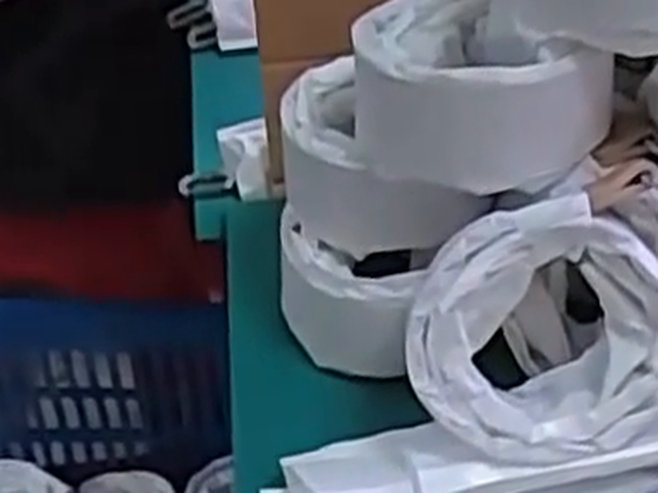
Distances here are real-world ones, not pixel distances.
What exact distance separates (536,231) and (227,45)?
0.356 metres

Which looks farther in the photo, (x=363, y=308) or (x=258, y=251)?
(x=258, y=251)

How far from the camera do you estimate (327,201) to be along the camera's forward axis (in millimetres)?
493

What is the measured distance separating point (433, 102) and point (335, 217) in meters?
0.081

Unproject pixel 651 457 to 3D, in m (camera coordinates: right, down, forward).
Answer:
(0.119, 0.078, 0.438)

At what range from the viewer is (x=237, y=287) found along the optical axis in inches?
23.45

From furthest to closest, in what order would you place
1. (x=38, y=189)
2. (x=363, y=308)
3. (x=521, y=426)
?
(x=38, y=189)
(x=363, y=308)
(x=521, y=426)

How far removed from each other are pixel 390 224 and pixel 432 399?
0.262ft

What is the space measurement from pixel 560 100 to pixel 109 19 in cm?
49.1

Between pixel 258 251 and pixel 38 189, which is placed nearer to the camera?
pixel 258 251

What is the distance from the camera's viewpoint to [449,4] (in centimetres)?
47.3

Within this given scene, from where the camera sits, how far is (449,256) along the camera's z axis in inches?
16.84

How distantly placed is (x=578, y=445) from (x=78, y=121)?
58.5 centimetres

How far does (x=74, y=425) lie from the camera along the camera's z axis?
1.101m

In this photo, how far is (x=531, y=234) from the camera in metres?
0.425

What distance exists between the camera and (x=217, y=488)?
106.7 cm

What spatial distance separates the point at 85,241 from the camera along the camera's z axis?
103.6 cm

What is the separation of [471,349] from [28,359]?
676 millimetres

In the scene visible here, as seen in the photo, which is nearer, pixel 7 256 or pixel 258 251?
pixel 258 251

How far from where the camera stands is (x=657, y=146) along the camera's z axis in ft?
1.537

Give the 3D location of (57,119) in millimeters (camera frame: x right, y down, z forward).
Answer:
(-199, -94, 927)

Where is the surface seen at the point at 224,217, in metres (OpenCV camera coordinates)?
(-0.052, -0.015, 0.627)

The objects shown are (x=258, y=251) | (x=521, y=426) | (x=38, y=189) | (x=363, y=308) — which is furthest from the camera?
(x=38, y=189)
